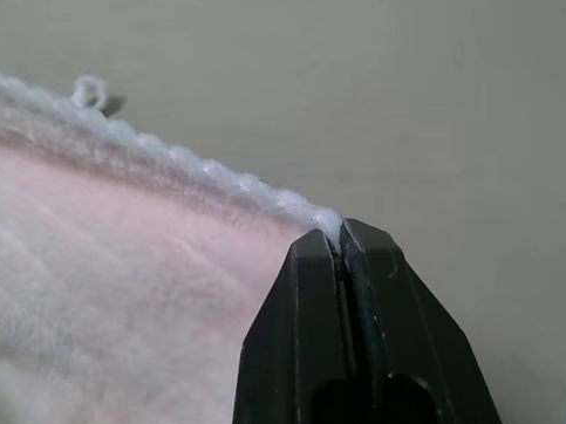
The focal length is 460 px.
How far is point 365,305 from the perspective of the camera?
6.9cm

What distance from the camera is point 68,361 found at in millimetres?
143

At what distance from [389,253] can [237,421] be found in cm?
3.6

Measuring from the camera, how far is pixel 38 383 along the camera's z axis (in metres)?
0.150

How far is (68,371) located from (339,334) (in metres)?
0.114

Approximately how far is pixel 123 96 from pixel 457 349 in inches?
11.44

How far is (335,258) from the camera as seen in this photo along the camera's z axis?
0.289ft

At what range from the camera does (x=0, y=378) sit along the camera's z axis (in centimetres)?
15.5

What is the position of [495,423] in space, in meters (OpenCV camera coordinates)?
(0.026, 0.026, 0.056)

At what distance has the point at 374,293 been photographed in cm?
6.8

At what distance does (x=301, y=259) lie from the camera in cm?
7.6

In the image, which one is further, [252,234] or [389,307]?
[252,234]

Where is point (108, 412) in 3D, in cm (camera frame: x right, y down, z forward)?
(-5.2, 6.0, 13.7)

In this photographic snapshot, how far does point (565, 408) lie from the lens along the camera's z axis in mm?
164

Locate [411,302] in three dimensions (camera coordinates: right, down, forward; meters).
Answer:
(0.019, 0.013, 0.067)

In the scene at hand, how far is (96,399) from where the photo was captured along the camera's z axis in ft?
0.454

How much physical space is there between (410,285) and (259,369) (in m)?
0.026
